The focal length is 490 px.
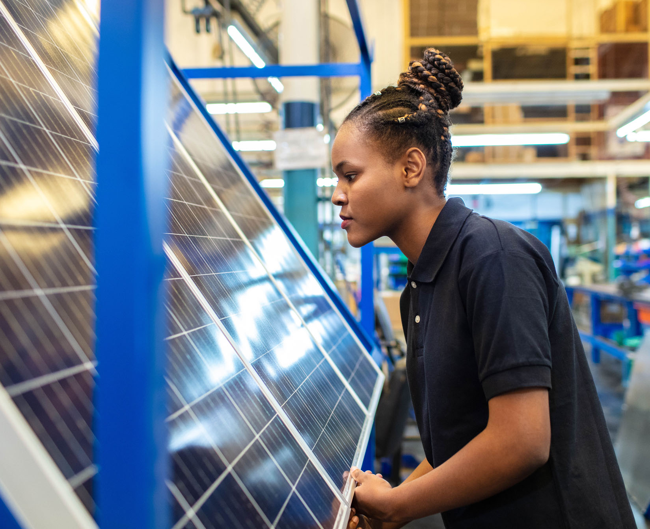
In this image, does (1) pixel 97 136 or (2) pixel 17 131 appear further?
(2) pixel 17 131

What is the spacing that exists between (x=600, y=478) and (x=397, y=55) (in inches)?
494

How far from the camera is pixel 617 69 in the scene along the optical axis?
1236 cm

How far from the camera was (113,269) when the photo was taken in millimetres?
454

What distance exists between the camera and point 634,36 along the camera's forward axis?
1160 centimetres

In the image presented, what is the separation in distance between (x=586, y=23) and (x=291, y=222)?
1203 cm

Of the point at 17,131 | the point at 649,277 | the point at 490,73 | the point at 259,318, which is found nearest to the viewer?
the point at 17,131

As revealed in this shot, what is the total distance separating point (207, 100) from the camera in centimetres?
1193

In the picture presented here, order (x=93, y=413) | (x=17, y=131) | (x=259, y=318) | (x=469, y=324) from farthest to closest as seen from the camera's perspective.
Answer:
(x=259, y=318) > (x=469, y=324) > (x=17, y=131) > (x=93, y=413)

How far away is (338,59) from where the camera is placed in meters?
4.73

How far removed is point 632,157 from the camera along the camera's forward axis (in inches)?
541

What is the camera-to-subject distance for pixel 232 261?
141cm

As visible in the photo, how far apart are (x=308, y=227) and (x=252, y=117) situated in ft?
30.8

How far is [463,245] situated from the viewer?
1105mm

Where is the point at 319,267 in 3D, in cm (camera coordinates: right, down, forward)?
(-3, 1, 231)

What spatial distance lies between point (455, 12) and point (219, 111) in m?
6.29

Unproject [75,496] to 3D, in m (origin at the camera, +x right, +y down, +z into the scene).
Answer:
(-0.28, 0.26, 0.56)

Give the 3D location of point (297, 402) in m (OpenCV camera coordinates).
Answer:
(-0.07, 0.34, 1.22)

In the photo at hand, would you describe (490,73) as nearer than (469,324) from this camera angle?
No

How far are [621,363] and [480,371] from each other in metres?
9.25

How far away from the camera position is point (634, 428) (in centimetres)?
405

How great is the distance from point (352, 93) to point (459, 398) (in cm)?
381
